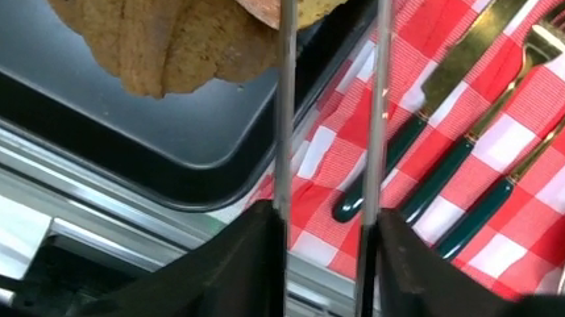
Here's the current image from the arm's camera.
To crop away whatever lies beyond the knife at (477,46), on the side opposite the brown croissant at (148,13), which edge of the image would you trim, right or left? Right.
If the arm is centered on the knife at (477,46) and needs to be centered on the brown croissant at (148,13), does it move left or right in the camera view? Left.
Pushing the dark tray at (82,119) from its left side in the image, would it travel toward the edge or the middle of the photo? The middle.
